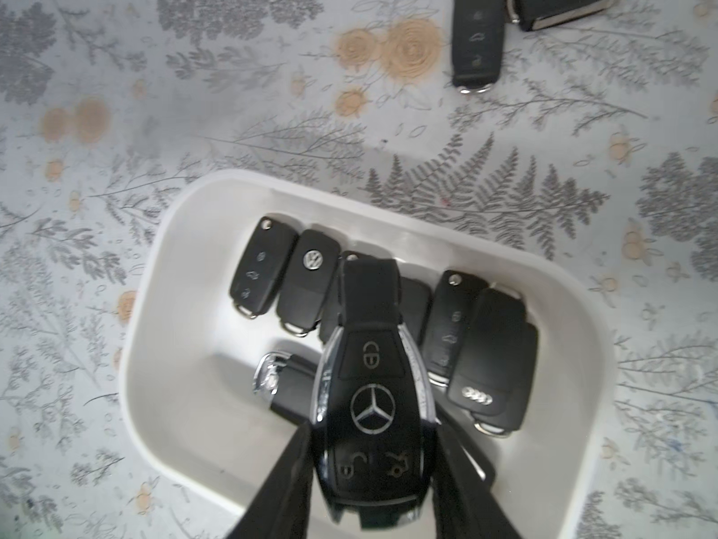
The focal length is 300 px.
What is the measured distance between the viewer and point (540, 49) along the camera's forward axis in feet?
0.654

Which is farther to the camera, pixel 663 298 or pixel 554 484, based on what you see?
pixel 663 298

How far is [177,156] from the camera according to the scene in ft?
0.849

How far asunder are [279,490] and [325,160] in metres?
0.203

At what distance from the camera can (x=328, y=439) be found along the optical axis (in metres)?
0.086

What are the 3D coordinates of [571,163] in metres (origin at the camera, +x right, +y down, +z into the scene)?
(0.141, -0.065, 0.192)

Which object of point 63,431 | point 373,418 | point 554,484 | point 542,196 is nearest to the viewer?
point 373,418

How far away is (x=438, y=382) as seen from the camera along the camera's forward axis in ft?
0.640

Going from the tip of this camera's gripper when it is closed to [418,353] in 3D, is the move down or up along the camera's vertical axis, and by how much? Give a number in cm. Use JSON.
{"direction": "up", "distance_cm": 2.7}

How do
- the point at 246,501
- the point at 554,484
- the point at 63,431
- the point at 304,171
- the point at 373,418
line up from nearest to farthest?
the point at 373,418 < the point at 554,484 < the point at 246,501 < the point at 304,171 < the point at 63,431

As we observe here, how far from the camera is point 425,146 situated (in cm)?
21.4

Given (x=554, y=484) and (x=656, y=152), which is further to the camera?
(x=656, y=152)

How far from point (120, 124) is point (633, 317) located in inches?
16.41

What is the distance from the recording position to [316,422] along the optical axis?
0.292 ft

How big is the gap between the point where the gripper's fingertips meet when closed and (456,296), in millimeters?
114

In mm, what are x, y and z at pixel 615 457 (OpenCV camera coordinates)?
(161, 109, 181)

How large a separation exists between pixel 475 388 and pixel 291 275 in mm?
135

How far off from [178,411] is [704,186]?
0.356m

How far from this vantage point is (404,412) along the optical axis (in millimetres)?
87

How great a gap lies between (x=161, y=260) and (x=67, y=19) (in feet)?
0.910

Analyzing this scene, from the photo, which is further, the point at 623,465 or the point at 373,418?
the point at 623,465

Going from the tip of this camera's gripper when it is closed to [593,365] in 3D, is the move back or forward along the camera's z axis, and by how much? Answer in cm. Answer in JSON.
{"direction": "forward", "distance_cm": 3.9}

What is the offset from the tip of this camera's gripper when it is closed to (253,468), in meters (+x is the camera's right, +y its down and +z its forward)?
(-0.069, 0.062, 0.091)

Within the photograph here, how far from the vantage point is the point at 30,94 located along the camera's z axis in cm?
29.6

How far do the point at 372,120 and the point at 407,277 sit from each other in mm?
111

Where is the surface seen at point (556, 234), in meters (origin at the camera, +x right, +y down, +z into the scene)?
(0.130, -0.022, 0.193)

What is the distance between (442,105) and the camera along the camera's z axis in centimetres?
21.2
